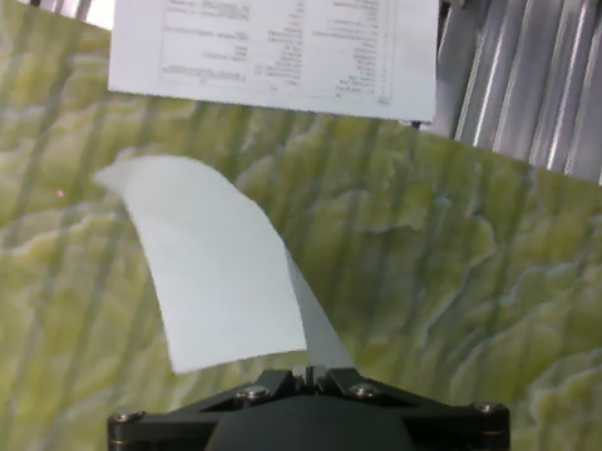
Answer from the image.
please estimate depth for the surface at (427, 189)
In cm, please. 59.4
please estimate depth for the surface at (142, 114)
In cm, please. 50.4
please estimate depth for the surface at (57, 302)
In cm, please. 48.8
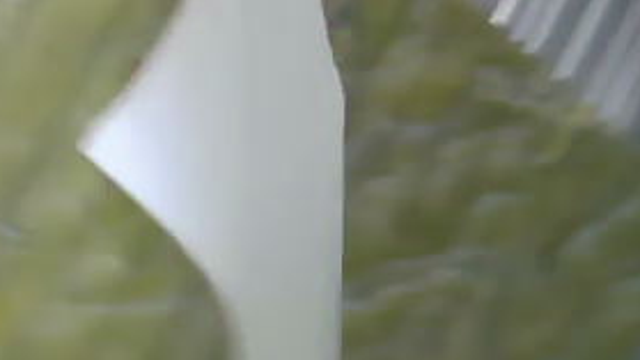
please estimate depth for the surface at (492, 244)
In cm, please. 72.7
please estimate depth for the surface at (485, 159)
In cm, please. 70.4
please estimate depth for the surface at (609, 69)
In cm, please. 76.1
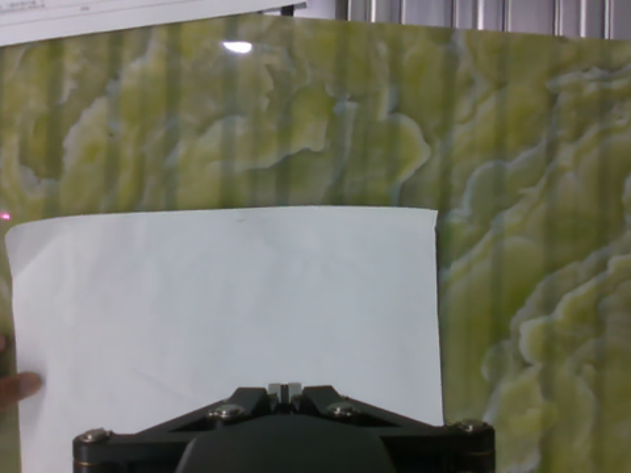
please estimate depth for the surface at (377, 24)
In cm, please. 43.4
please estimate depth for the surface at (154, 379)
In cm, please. 41.2
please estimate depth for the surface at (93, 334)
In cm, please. 40.8
